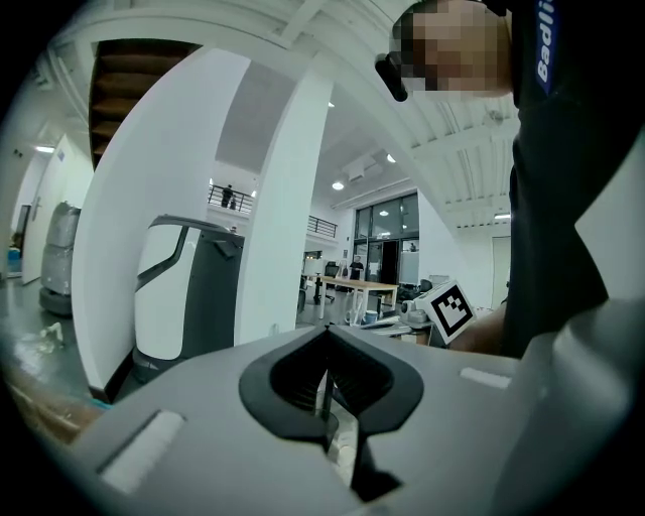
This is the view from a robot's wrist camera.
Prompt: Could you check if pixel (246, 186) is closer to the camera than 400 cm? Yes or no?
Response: no

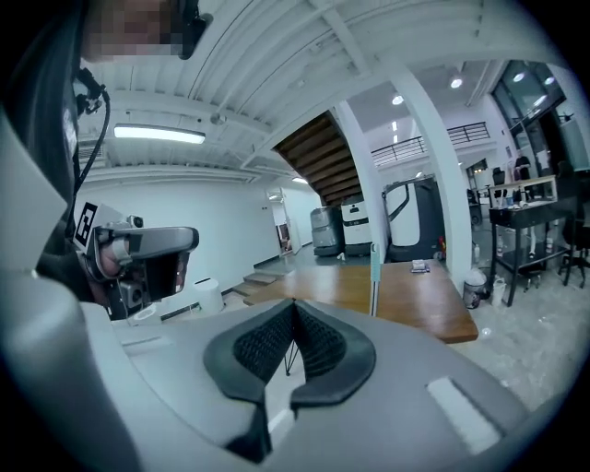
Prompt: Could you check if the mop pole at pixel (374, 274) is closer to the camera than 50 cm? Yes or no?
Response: yes

